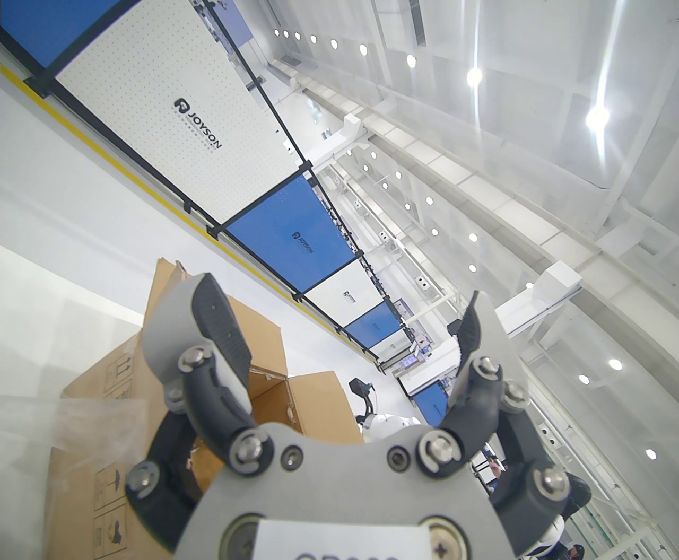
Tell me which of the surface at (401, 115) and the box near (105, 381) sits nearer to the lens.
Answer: The box near (105, 381), it seems.
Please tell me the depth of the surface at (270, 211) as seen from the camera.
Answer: I'd estimate 2.56 m.
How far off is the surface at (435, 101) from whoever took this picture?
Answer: Roughly 5.94 m from the viewpoint.
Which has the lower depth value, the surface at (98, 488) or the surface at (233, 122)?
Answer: Going with the surface at (98, 488).
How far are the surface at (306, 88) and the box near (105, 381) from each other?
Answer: I get 9.94 m.
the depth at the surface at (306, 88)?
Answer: Roughly 7.92 m.
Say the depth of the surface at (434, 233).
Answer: About 8.10 m from the camera.
